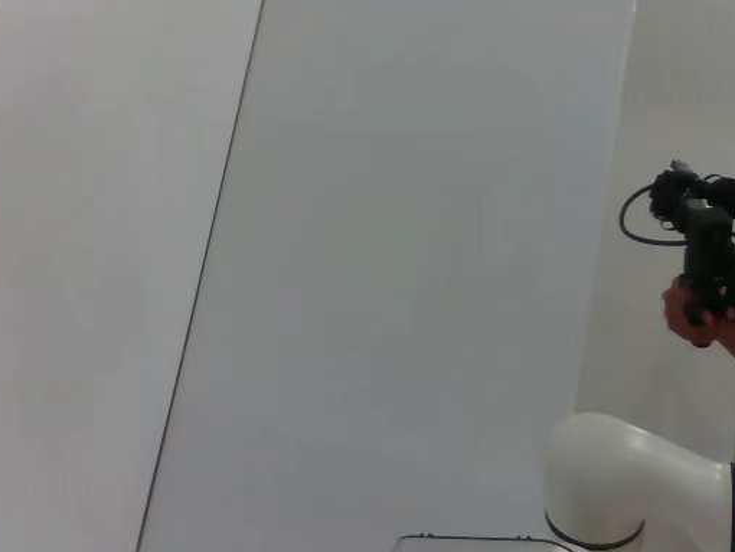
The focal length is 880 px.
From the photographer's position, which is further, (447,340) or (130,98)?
(447,340)

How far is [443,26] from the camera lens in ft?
3.008

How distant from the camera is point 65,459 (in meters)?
0.706

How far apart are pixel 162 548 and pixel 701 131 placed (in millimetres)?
1408

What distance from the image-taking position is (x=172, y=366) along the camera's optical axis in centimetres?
86.9

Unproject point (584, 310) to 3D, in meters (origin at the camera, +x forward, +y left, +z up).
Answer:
(0.836, -0.205, -0.033)

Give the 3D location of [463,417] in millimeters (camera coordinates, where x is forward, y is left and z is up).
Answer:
(836, -91, -134)

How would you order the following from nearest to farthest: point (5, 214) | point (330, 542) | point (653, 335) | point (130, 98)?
point (5, 214) → point (130, 98) → point (330, 542) → point (653, 335)

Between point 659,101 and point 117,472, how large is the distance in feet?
4.697

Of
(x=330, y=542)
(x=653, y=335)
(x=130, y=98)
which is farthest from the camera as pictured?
(x=653, y=335)

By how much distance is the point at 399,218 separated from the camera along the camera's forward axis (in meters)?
0.883

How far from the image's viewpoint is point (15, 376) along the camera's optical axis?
2.050ft

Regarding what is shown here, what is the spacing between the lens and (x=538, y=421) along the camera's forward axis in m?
0.825

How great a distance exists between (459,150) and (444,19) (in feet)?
0.475

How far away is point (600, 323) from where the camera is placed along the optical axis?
5.800 feet

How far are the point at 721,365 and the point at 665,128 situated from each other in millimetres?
491

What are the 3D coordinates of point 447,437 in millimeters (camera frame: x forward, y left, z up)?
(835, -76, -153)

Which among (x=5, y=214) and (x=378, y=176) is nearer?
(x=5, y=214)

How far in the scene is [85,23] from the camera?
0.646 m

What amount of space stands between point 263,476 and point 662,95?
133.5cm

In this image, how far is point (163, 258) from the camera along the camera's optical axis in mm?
818

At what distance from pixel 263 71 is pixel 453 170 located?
0.234 m

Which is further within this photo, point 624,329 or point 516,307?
point 624,329
